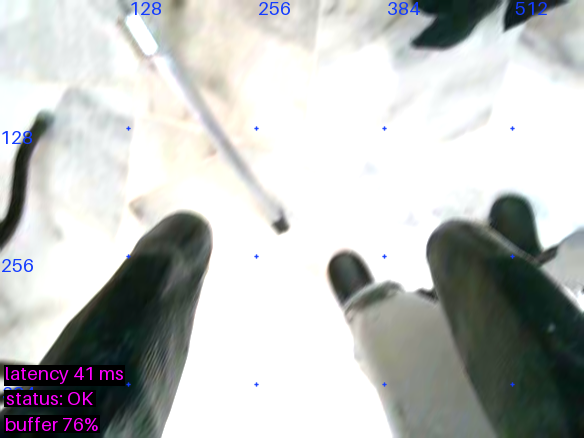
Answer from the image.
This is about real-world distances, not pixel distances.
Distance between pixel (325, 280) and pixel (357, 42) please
Estimated: 41.0 centimeters.
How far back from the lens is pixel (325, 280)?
Pixel (325, 280) sits about 63.0 centimeters away.
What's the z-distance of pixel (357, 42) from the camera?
It's roughly 62.6 centimeters from the lens.
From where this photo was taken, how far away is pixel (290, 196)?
It's 63.6 centimeters away.
